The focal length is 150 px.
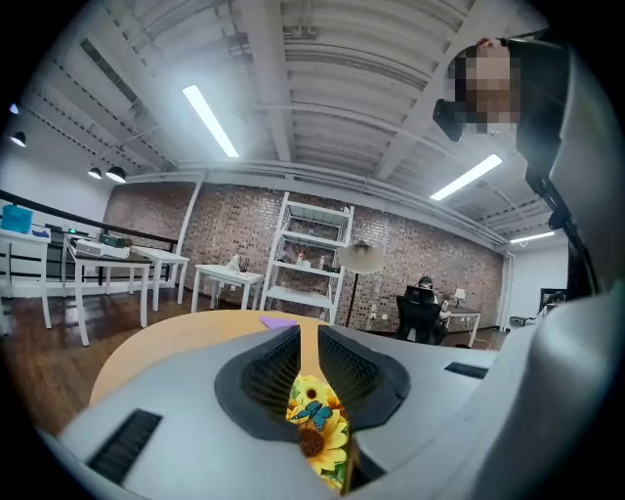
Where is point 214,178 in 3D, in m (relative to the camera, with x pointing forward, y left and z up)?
(2.680, 2.056, 1.549)

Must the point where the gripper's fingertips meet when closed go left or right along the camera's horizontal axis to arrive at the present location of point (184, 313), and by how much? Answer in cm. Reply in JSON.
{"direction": "left", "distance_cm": 175.2}

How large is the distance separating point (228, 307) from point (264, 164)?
2.54m

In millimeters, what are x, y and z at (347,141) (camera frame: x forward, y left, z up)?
(1869, -547, 1615)

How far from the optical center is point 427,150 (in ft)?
5.08

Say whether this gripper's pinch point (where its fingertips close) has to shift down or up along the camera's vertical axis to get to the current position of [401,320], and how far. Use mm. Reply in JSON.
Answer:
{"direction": "down", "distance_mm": 814}

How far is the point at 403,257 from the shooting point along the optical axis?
8.231 ft

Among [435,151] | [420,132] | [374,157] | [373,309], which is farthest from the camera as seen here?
[373,309]

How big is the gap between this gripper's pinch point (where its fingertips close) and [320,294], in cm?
244.4

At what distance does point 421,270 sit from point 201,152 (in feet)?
16.02

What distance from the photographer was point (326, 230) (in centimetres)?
255.4

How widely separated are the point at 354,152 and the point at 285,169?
1.17 metres

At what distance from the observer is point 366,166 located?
2.32 meters

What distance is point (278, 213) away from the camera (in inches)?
103.58

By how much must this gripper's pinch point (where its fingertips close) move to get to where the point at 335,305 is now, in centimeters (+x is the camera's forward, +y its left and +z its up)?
(172.3, -31.9, -65.9)

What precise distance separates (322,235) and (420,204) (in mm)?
1884

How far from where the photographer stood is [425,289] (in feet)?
4.08

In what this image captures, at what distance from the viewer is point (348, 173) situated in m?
2.12

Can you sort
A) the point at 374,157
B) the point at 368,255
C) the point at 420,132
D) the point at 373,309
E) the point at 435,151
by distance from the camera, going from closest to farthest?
the point at 368,255 < the point at 420,132 < the point at 435,151 < the point at 374,157 < the point at 373,309

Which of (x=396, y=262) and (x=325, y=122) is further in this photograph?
(x=396, y=262)

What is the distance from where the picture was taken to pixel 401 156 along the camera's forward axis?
61.53 inches

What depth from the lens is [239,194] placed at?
2664 millimetres

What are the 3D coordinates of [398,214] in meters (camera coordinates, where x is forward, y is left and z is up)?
(2.578, -1.717, 0.694)

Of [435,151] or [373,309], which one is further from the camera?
[373,309]

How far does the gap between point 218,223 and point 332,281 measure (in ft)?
7.93

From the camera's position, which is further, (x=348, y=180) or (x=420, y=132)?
(x=348, y=180)

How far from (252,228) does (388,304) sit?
2.82 metres
